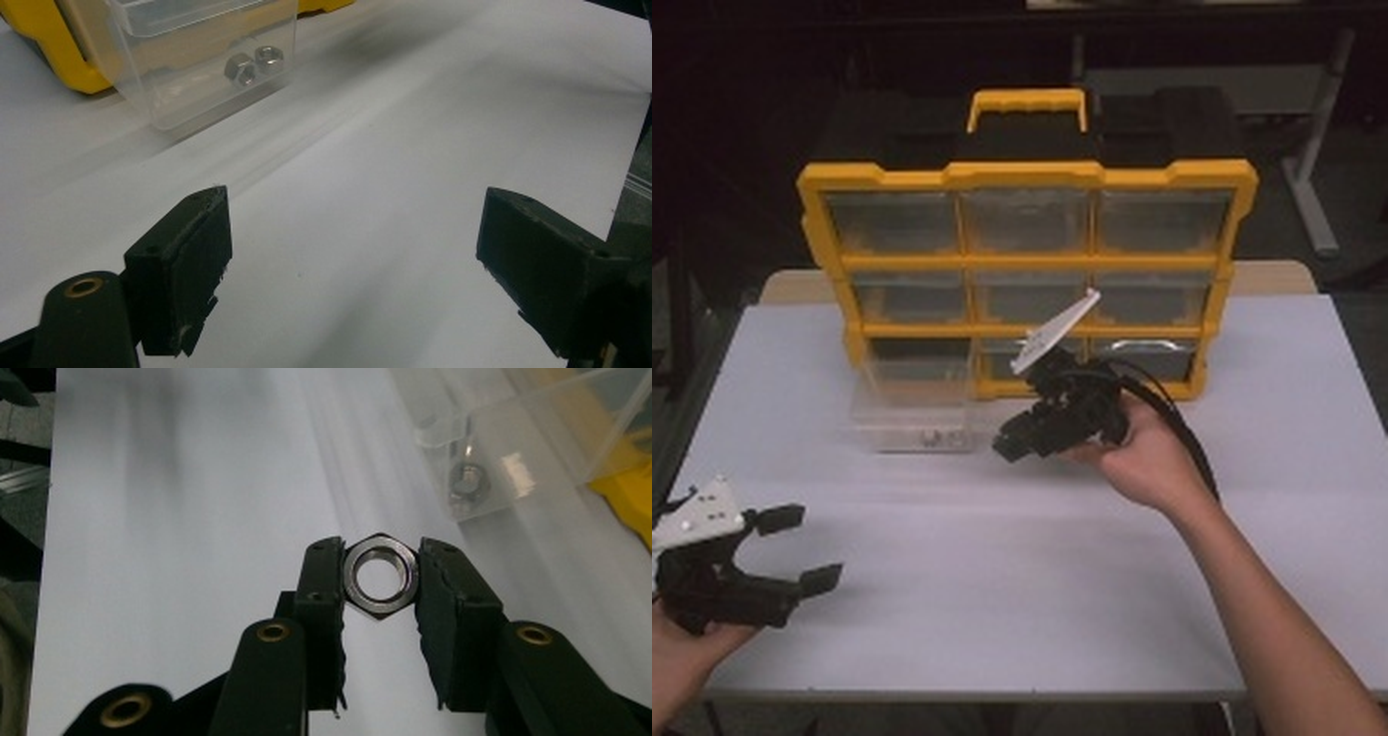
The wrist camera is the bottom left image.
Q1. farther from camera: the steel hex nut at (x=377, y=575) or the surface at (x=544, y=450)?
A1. The steel hex nut at (x=377, y=575).

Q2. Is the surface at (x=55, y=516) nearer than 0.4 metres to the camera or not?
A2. Yes.

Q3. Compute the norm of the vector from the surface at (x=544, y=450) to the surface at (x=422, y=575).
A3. 0.094 metres.

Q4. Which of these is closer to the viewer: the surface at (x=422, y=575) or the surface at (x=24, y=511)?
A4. The surface at (x=422, y=575).

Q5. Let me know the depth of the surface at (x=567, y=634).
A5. 0.184 metres.

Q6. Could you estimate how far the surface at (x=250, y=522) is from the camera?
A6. 0.243 metres.

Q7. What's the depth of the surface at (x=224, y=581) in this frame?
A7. 0.231 metres.

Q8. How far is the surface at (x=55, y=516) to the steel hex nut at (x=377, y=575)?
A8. 0.227 metres.

